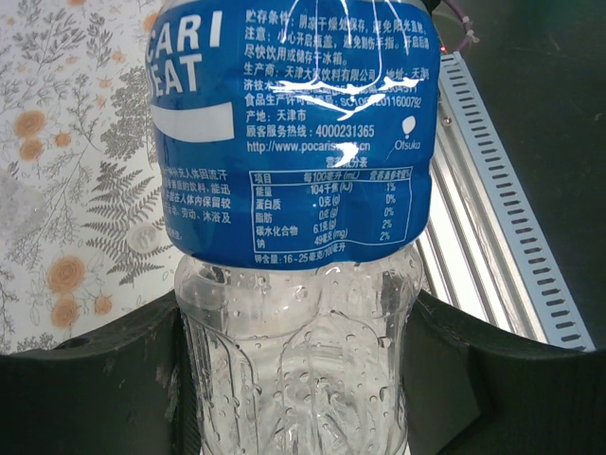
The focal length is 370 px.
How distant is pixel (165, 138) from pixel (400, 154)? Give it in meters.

0.045

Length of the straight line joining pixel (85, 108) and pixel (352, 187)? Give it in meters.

0.513

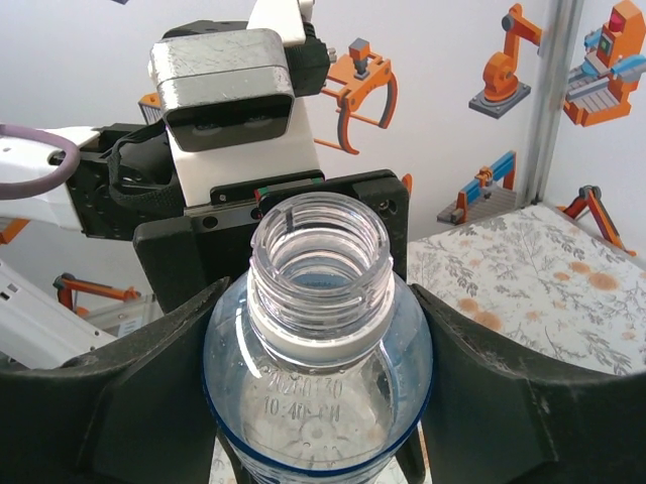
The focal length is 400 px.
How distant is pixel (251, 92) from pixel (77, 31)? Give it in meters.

0.543

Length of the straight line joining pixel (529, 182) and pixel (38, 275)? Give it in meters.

0.965

